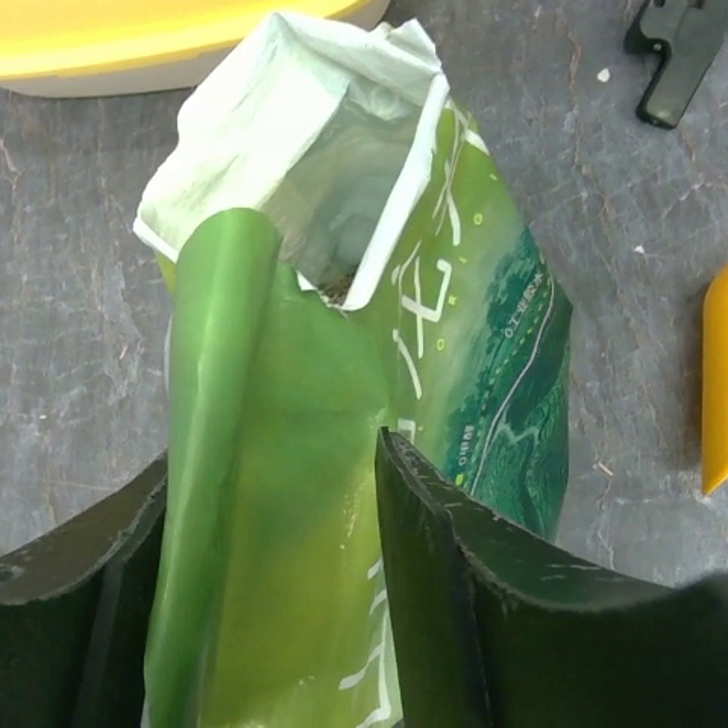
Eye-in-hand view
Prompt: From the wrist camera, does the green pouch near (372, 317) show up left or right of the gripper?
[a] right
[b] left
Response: a

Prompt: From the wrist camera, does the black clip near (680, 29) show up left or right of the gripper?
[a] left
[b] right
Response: b

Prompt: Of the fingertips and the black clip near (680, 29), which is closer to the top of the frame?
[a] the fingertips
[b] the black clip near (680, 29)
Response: b

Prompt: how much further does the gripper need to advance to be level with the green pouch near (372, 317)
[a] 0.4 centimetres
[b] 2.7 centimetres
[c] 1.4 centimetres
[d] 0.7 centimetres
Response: b

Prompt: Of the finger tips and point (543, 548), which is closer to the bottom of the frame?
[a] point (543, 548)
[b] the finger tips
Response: a

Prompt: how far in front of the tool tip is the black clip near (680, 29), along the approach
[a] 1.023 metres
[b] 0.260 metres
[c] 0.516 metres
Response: b

